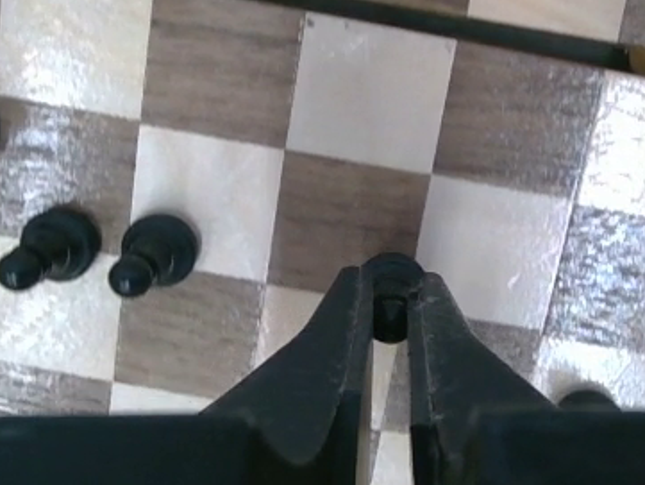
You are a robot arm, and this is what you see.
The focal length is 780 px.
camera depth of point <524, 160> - 0.156 meters.
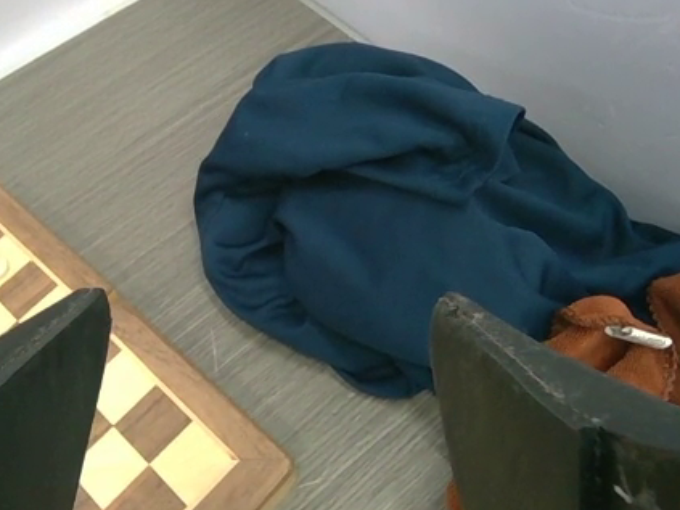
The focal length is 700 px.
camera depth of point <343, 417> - 0.386 meters.
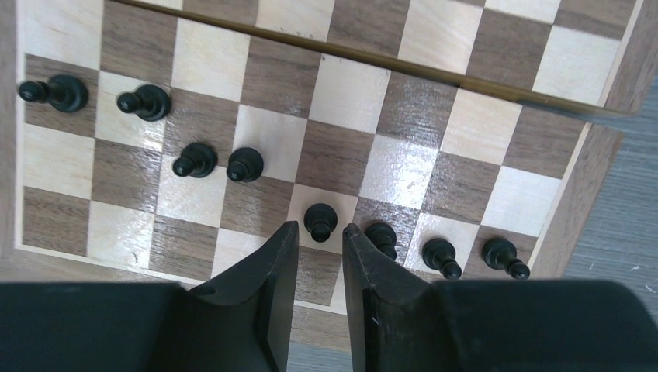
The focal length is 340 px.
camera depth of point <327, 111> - 0.148 meters.
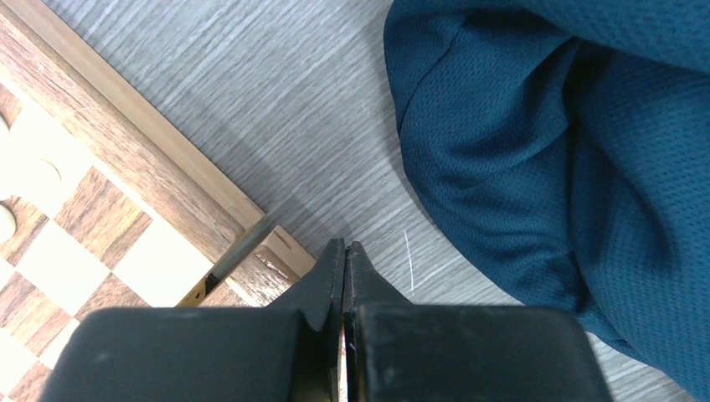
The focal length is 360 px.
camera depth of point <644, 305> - 0.095 meters.
